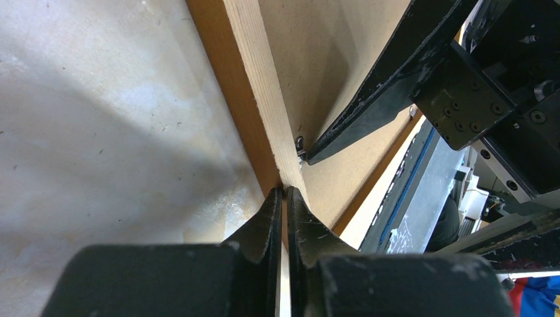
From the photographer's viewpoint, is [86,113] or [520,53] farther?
[520,53]

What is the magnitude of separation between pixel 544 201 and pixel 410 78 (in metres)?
0.076

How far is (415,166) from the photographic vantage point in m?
0.428

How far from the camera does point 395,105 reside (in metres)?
0.158

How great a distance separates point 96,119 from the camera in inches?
3.47

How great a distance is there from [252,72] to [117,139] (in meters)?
0.052

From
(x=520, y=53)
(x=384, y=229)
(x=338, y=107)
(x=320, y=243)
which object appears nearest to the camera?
(x=320, y=243)

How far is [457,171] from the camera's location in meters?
0.821

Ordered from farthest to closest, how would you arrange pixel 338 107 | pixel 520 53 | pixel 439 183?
1. pixel 439 183
2. pixel 338 107
3. pixel 520 53

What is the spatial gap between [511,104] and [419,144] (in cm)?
30.7

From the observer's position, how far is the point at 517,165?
0.478 ft

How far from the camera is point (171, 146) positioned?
0.364ft

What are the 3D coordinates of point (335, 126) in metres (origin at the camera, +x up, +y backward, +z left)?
(0.017, -0.150, -0.027)

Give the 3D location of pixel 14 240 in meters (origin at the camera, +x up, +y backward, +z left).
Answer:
(-0.024, -0.081, 0.078)

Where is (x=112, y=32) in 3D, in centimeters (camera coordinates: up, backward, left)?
(3.8, -8.4, 5.1)

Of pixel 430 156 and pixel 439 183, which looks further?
pixel 439 183

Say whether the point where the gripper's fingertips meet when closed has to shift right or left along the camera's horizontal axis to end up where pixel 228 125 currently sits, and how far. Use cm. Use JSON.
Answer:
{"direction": "left", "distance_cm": 2.6}

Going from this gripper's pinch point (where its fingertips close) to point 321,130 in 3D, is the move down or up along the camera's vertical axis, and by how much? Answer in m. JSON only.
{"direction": "up", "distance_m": 0.036}

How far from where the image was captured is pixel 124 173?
0.100 metres

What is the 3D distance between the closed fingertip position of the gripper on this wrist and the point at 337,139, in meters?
0.042

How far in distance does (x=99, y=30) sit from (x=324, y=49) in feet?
0.342

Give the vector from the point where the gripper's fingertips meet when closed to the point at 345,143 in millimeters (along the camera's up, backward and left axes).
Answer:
(28, -18, -35)

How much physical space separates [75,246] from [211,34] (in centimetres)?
8.6

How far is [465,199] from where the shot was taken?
1023mm

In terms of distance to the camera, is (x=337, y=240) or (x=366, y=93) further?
(x=366, y=93)

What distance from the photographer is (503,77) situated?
130 millimetres

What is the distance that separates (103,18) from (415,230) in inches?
24.72
